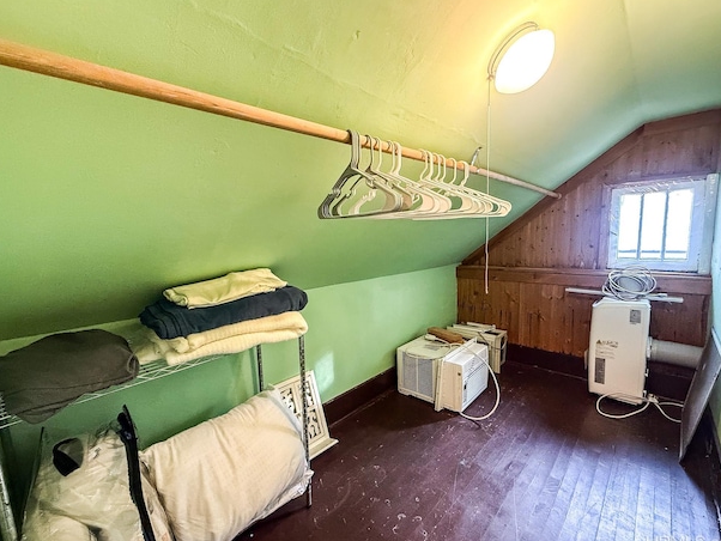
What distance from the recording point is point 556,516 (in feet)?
5.01

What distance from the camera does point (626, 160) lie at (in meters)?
2.56

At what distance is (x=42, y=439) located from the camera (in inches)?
47.1

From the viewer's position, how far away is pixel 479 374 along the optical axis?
2.58 m

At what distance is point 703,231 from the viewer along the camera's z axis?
92.4 inches

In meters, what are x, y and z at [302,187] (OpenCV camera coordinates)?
(-0.22, -0.31, 1.26)

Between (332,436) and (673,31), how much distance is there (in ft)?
8.82

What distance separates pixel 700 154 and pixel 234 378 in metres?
3.42

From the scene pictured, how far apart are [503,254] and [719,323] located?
5.10ft

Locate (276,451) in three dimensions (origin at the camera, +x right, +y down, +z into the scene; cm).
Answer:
(-38, 83, 151)

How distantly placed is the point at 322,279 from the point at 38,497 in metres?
1.46

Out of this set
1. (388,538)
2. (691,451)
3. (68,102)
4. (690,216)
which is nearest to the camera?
(68,102)

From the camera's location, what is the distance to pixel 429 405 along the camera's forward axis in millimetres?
2543

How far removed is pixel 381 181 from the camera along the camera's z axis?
1.03m

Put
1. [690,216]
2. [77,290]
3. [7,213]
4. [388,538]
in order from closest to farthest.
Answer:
[7,213]
[77,290]
[388,538]
[690,216]

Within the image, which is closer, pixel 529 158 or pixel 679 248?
pixel 529 158

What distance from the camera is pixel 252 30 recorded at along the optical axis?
0.72m

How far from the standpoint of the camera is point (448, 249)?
9.42ft

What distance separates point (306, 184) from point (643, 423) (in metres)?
2.69

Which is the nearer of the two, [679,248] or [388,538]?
[388,538]

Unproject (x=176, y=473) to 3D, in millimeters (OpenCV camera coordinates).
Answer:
(-710, 787, 1294)

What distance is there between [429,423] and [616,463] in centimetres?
107

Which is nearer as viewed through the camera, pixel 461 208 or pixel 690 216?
pixel 461 208
